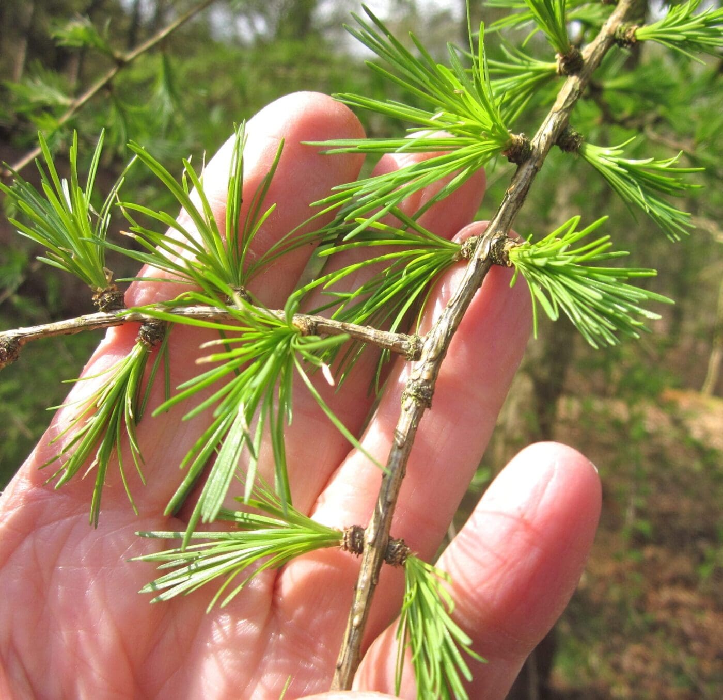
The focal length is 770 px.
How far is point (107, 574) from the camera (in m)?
0.145
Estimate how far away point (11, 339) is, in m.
0.123
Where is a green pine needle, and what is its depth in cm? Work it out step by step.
Position in the image: (245, 397)
Edge pixels: (186, 542), (265, 308)
Span in the image = sqrt((265 - 186)^2 + (542 - 308)^2) = 247 px
Actual span ≈ 3.4 cm
Depth = focal length * actual span / span in the image = 770 * 3.4 / 247 = 10.6 cm
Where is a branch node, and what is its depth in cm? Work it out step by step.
Position in the image: (358, 544)
Edge pixels: (343, 537), (408, 556)
Span in the image = sqrt((408 - 343)^2 + (556 - 537)^2) = 68 px
Actual span ≈ 1.1 cm
Depth = focal length * actual span / span in the image = 770 * 1.1 / 68 = 12.5 cm
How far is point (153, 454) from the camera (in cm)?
14.9
